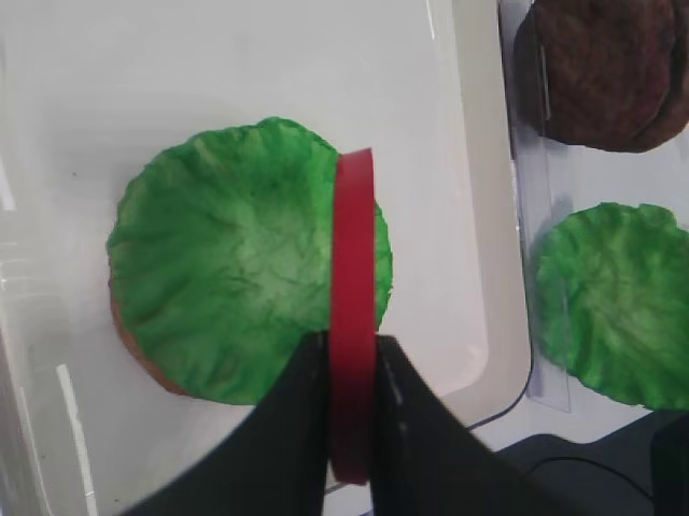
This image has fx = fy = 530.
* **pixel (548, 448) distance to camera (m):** 0.339
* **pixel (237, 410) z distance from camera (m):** 0.241
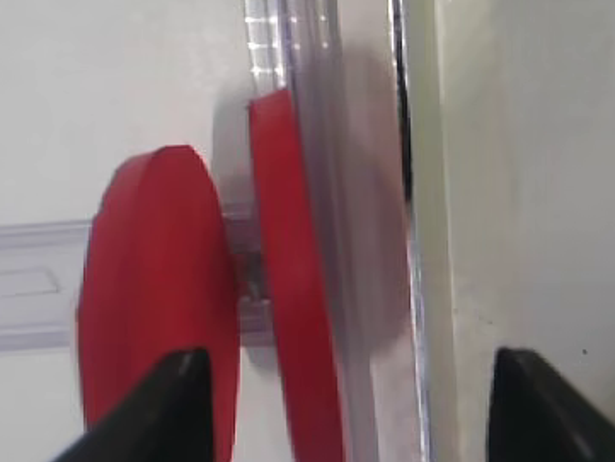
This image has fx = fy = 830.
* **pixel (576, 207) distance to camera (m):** 0.207
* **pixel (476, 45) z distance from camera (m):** 0.197
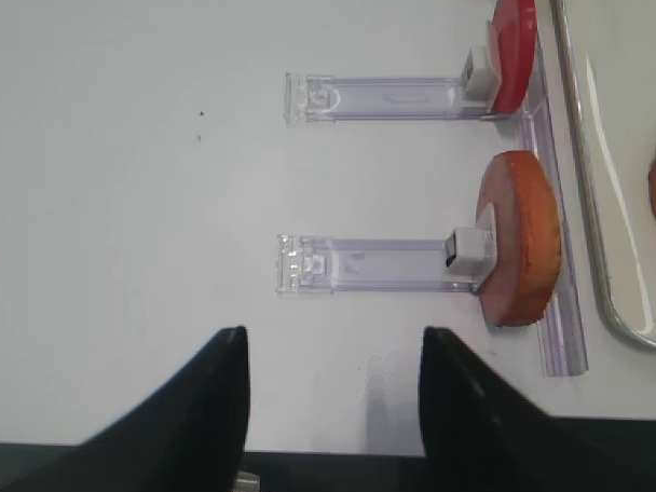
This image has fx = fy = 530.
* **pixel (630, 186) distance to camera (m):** 0.355
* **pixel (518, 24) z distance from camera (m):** 0.308
